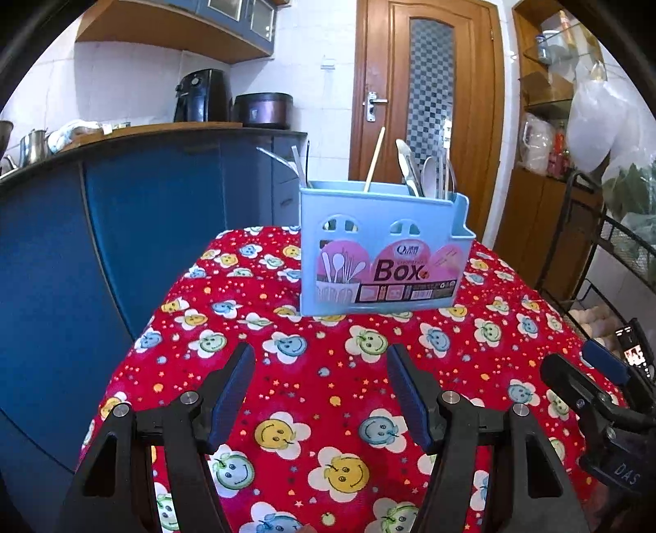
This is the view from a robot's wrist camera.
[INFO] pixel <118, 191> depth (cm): 36
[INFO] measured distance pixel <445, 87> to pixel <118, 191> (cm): 150
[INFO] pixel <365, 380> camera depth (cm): 20
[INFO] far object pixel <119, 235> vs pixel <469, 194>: pixel <469, 194>
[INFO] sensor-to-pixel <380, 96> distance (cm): 107
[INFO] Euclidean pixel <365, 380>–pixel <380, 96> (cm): 140
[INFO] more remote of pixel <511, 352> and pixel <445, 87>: pixel <445, 87>
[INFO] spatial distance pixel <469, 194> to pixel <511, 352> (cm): 132
